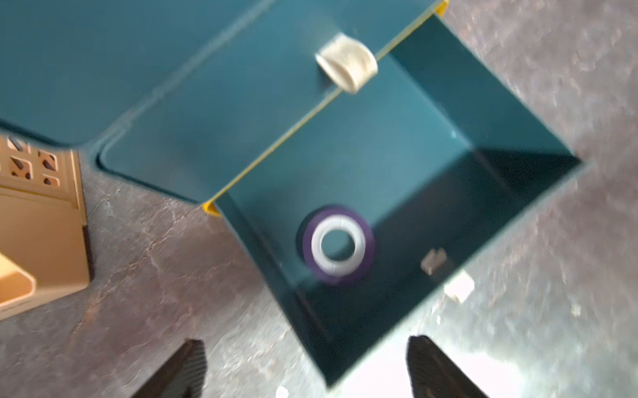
### Which has the lower depth value, the stowed roll seen at (338,246) or the surface at (121,67)?
The surface at (121,67)

### What's the depth to the surface at (304,379)? Roughly is fine.
8 inches

### Tell me by how much the surface at (365,196) is farther from the camera than the surface at (545,138). Roughly is fine.
2 inches

### Which is nearer to the camera, would you say: the surface at (29,129) or the surface at (83,174)?
The surface at (29,129)

